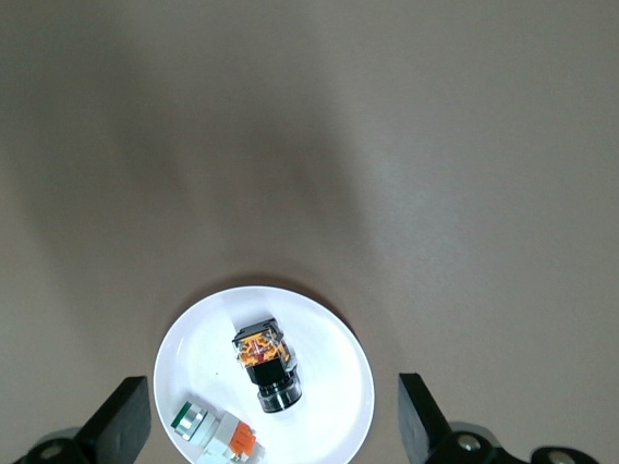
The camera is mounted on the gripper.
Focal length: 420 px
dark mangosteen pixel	dark mangosteen not visible
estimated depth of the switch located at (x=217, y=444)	34.0 cm
